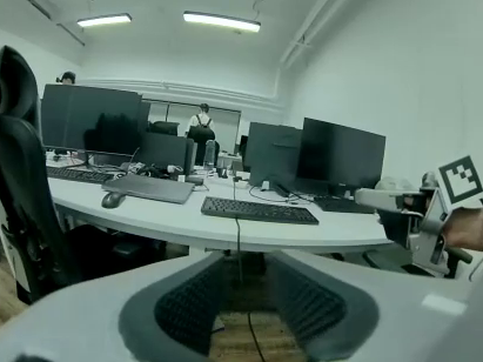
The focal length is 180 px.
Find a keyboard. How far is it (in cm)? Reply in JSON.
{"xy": [260, 210], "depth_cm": 65.3}
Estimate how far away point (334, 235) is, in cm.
55.6
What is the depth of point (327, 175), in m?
1.004
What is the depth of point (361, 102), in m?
1.690
